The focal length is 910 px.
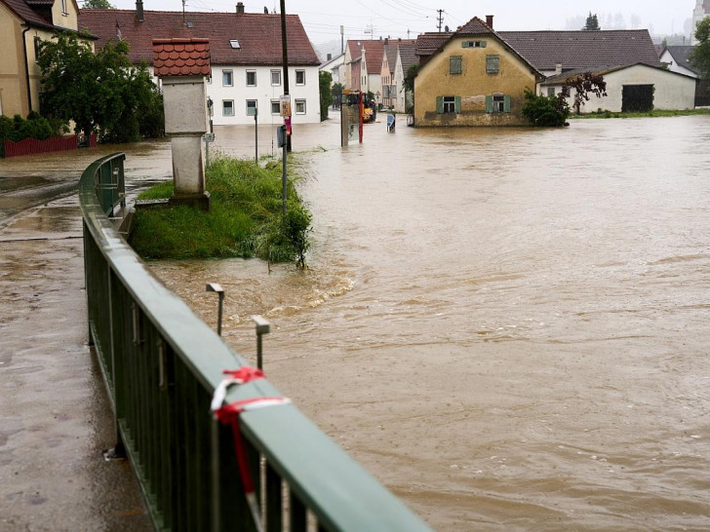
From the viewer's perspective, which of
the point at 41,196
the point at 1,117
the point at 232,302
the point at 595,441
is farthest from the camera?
the point at 1,117

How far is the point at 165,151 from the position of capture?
36156 mm

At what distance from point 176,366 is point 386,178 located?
80.2 ft

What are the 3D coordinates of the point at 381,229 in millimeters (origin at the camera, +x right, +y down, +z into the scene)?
(512, -698, 17469)

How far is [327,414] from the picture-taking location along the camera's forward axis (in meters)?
7.39

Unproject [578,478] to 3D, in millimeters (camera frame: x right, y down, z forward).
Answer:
(1495, 1423, 6109)

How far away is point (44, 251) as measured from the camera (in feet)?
36.9

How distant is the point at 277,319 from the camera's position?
35.0ft

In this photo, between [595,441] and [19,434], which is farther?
[595,441]

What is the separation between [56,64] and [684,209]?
29594mm

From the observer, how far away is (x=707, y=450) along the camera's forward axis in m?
6.68

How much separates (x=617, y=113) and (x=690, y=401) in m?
68.0

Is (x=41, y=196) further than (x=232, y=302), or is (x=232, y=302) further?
(x=41, y=196)

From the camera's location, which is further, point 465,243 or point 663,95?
point 663,95

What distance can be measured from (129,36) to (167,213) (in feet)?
190

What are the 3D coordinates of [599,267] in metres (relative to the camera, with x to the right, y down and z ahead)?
(3.64, 0.02, 13.61)

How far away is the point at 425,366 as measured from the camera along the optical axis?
871 centimetres

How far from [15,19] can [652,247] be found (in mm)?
31102

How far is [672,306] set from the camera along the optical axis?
36.7ft

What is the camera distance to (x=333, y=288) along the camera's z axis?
12336mm

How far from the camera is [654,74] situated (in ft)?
244

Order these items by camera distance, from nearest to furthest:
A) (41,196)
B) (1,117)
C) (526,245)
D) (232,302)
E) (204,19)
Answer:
(232,302) → (526,245) → (41,196) → (1,117) → (204,19)

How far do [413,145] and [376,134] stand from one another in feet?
35.9
